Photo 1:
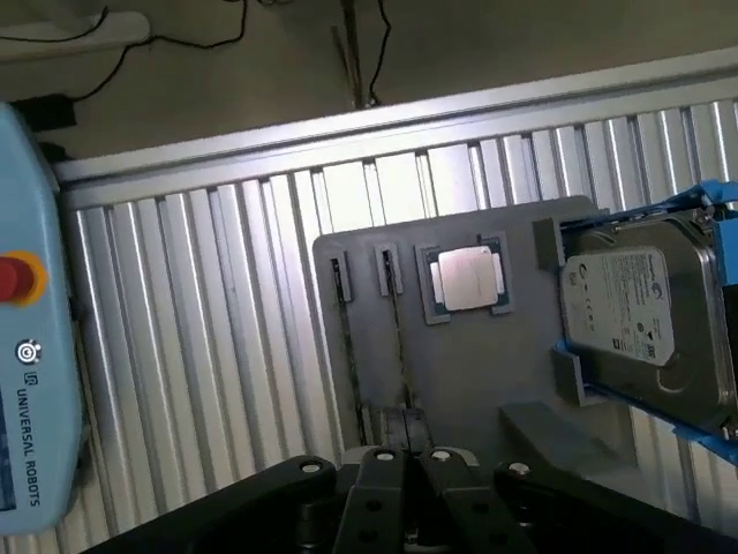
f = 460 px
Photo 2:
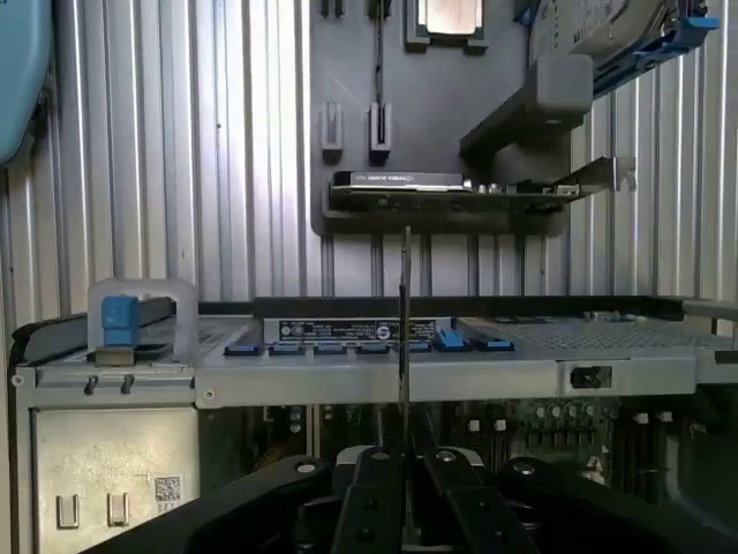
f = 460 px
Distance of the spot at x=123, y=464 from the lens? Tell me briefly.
The spot at x=123, y=464 sits 7.4 inches from the camera.

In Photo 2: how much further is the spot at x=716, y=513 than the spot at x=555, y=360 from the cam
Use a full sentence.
The depth gap between the spot at x=555, y=360 and the farther spot at x=716, y=513 is 4.9 inches.

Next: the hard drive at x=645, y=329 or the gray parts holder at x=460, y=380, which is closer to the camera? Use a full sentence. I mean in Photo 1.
Comparing how far the hard drive at x=645, y=329 and the gray parts holder at x=460, y=380 are from the camera, the nearer is the hard drive.

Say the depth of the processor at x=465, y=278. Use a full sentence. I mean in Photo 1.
The distance from the camera to the processor at x=465, y=278 comes out to 12.5 inches.

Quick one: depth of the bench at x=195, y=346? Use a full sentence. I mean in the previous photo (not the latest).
The distance between the lens and the bench at x=195, y=346 is 13.5 inches.

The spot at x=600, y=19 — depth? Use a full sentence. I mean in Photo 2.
Looking through the camera, the spot at x=600, y=19 is about 10.4 inches away.

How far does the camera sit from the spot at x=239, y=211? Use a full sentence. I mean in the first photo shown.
Seen from the camera, the spot at x=239, y=211 lies at a depth of 13.5 inches.

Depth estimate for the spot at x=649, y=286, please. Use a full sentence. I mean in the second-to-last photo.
The distance from the camera to the spot at x=649, y=286 comes out to 8.7 inches.

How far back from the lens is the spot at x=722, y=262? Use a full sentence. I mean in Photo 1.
By my estimate, the spot at x=722, y=262 is 6.9 inches from the camera.

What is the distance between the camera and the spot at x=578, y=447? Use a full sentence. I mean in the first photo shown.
Measured from the camera, the spot at x=578, y=447 is 9.2 inches away.

